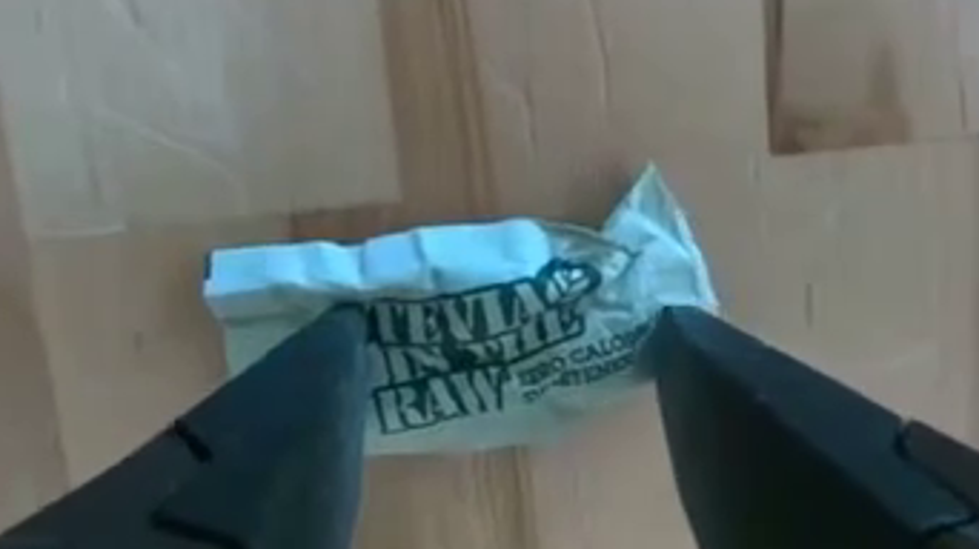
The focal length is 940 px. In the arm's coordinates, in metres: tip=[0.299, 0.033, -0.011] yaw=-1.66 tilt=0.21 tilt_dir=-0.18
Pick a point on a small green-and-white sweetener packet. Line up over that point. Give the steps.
Small green-and-white sweetener packet: pixel (516, 301)
Spot straight below the gripper: (534, 358)
Error right in the image ≈ -0.003 m
Error up in the image ≈ 0.009 m
Image right, in the arm's axes = (cos(yaw), sin(yaw)) = (cos(-1.66), sin(-1.66)) = (-0.089, -0.996)
Image up, in the arm's axes = (-sin(yaw), cos(yaw)) = (0.996, -0.089)
Move = error right × image right + error up × image up = -0.003 × (-0.089, -0.996) + 0.009 × (0.996, -0.089) = (0.009, 0.002) m
Target = tip + move = (0.299, 0.033) + (0.009, 0.002) = (0.308, 0.035) m
Length of the move = √(0.009² + 0.002²) = 0.009 m
Lined up to begin with (within 0.02 m)? 0.009 < 0.02, so yes
